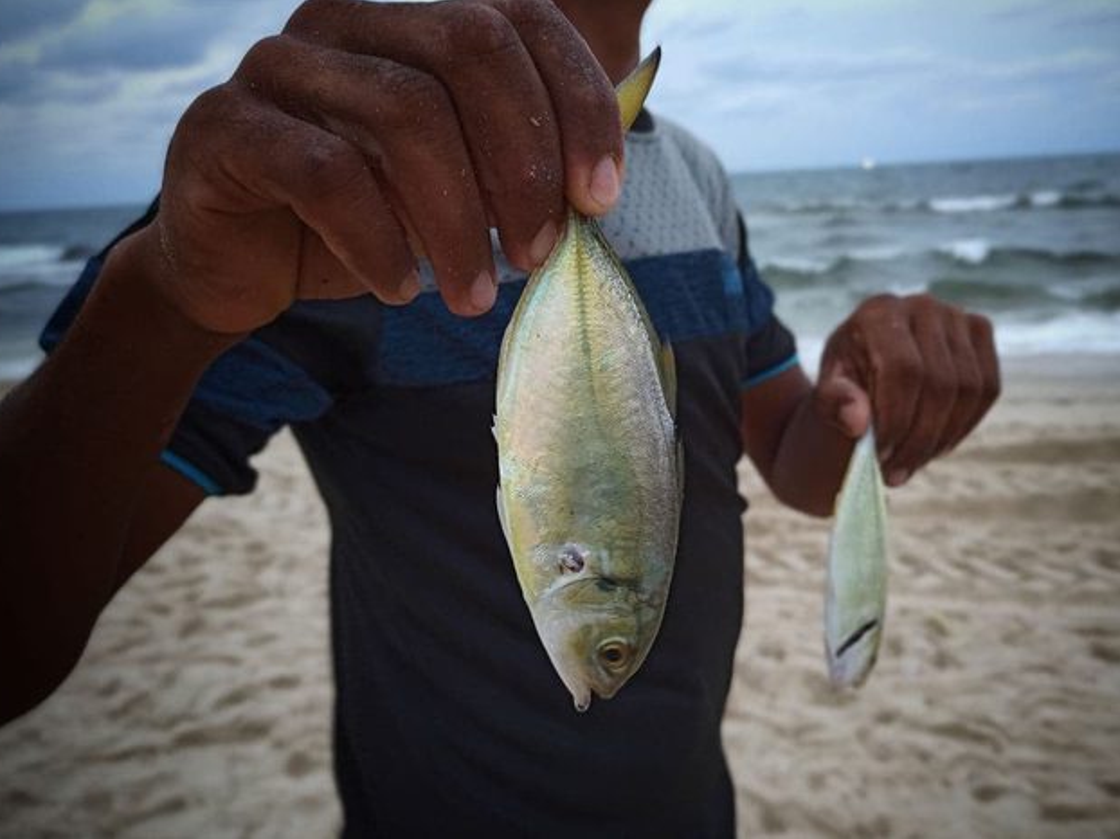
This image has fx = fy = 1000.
For a two-finger grasp, how wide is the fish at (591,452)? Give it in m. Digits only.
Answer: 0.042
What would the fish at (591,452) measure tip to tip? Give it in m. Digits only.
Answer: 0.145
